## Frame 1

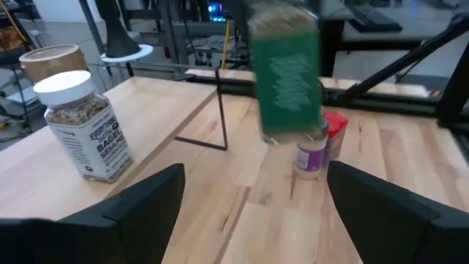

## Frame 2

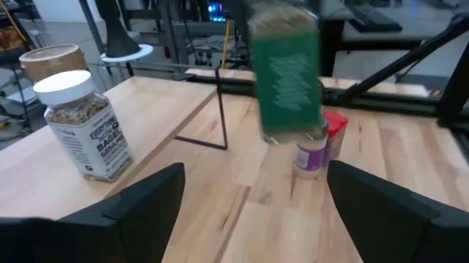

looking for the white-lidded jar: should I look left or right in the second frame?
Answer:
Left
